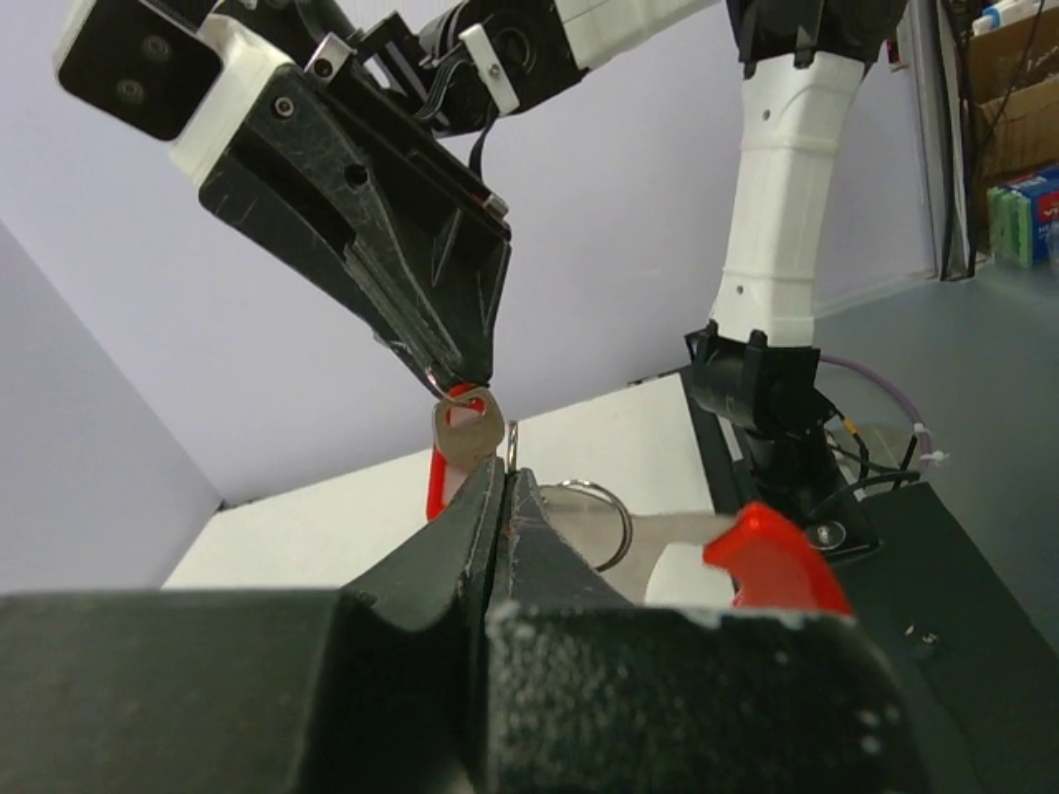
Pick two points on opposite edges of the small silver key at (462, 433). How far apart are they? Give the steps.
Physical size ~ 2.2 cm
Endpoints: (435, 444), (502, 418)
Size in the image = sqrt((502 - 435)**2 + (444 - 418)**2) = 72 px
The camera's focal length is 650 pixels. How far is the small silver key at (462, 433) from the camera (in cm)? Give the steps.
Depth = focal length * physical size / size in the image = 650 * 2.2 / 72 = 19.9 cm
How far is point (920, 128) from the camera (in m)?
0.657
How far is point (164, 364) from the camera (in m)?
0.889
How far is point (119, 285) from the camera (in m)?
0.830
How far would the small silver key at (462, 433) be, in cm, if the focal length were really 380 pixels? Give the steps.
Depth = focal length * physical size / size in the image = 380 * 2.2 / 72 = 11.6 cm
